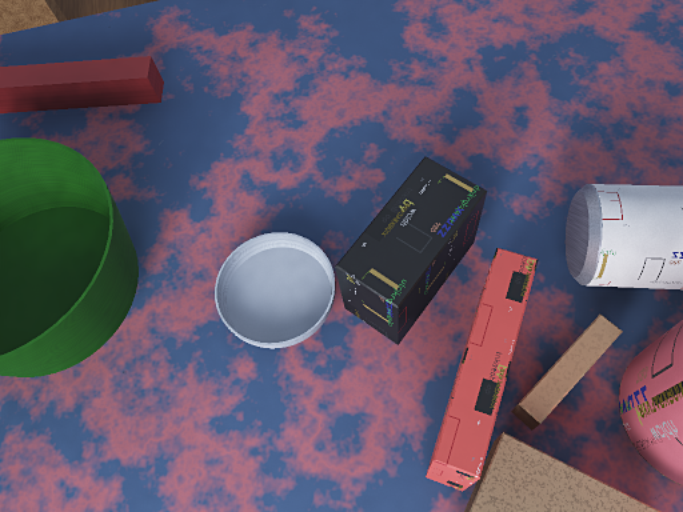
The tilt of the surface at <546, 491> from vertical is 90 deg.
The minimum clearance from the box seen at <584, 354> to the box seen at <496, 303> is 0.5 inches.
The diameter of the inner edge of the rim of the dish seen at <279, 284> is 2.5 inches.
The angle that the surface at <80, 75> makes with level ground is 1 deg.
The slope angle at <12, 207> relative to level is 79 deg.
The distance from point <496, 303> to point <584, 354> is 2.7 inches.
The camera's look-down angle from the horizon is 64 deg.
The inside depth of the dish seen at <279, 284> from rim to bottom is 0.5 inches.
